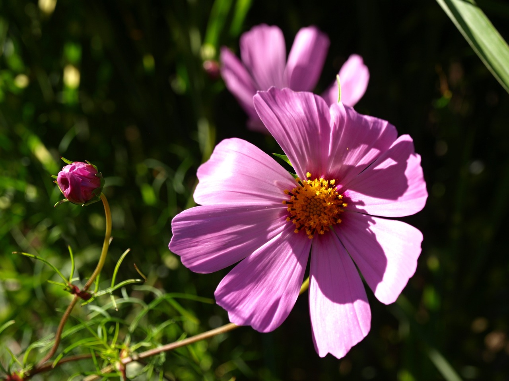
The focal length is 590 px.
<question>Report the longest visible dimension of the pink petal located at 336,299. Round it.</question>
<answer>3 cm</answer>
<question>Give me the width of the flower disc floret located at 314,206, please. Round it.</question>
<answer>2 cm</answer>
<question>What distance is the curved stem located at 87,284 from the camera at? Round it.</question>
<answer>14 cm</answer>
